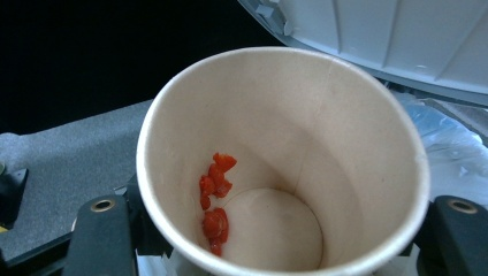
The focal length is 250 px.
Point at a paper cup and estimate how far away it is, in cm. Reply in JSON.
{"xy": [275, 161], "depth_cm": 16.3}
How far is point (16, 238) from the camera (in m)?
1.029
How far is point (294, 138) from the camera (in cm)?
14.4
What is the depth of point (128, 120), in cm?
145.8
